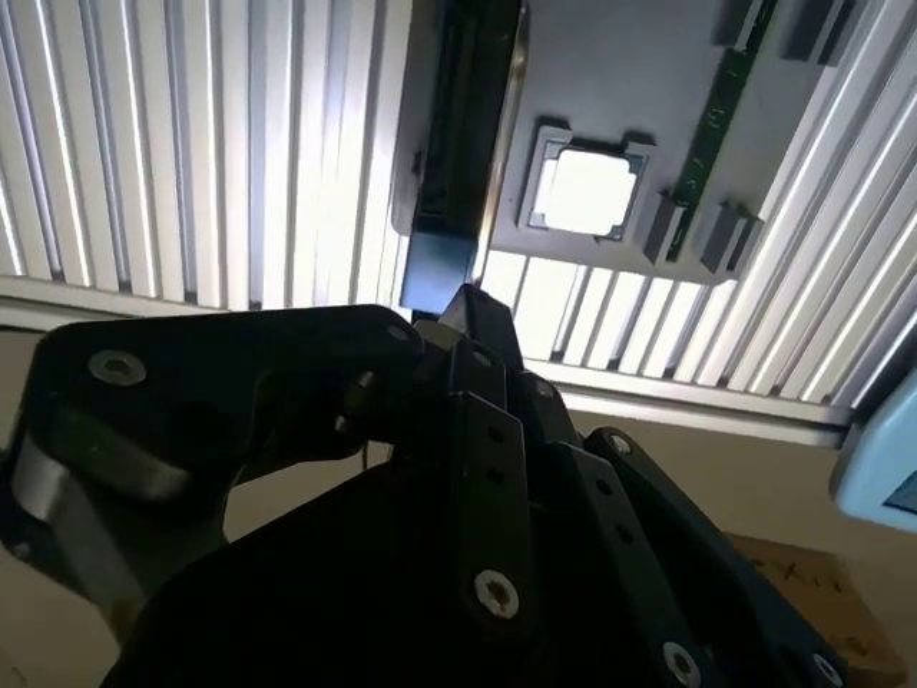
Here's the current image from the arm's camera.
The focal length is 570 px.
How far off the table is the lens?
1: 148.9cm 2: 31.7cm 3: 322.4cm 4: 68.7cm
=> 2
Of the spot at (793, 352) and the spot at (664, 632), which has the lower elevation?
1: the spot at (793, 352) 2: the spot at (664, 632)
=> 1
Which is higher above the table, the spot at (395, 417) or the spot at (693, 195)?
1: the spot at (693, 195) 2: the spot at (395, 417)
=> 2
